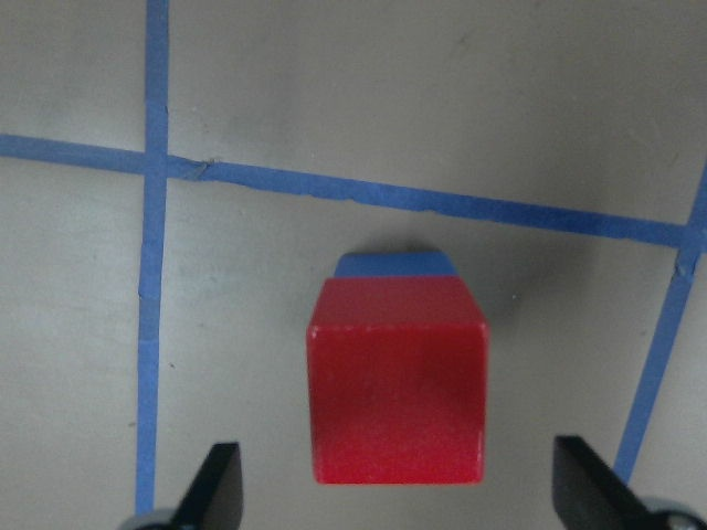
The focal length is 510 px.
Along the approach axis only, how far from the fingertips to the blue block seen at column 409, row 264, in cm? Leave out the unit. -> 5
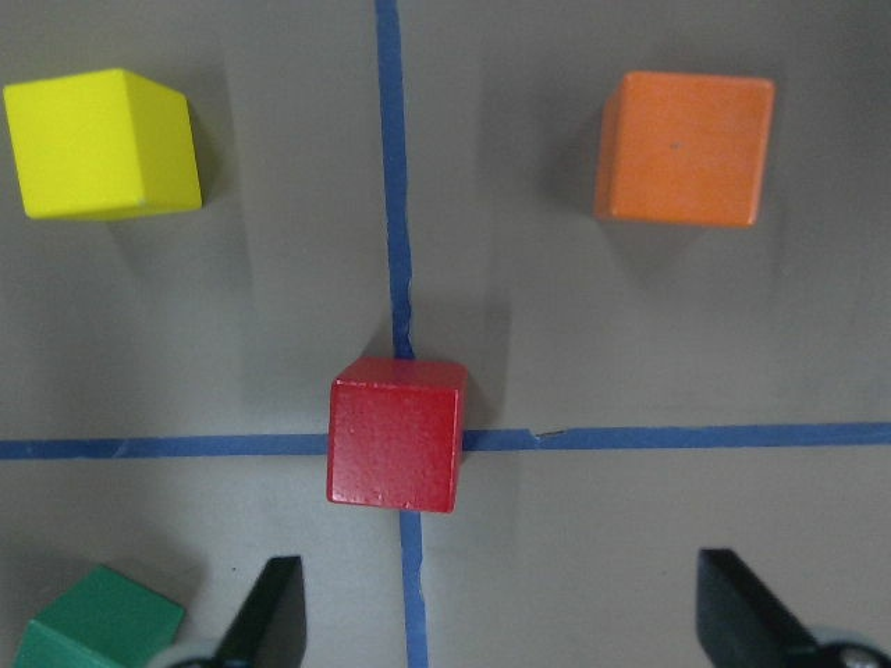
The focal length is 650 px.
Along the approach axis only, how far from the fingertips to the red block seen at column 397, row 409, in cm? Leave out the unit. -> 8
